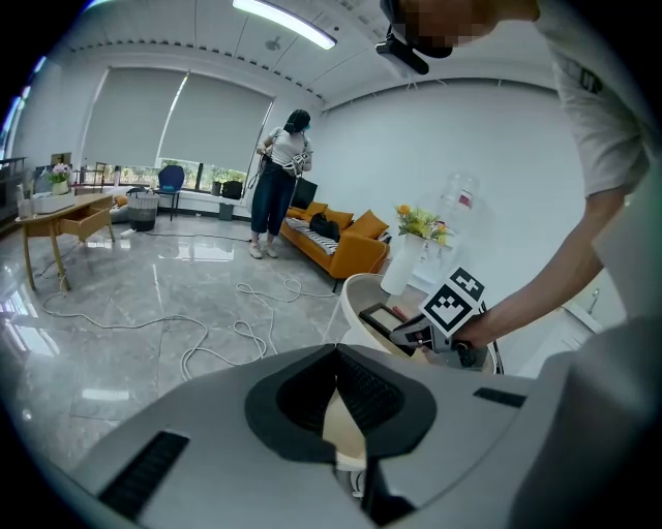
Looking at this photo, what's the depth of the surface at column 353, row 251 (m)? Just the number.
1.302
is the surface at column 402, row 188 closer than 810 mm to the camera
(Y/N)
N.
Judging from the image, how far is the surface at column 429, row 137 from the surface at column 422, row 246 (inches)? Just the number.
63.5
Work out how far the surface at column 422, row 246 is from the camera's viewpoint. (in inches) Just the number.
20.6
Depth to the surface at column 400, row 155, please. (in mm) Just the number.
1489
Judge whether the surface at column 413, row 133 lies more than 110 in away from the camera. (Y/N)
N.
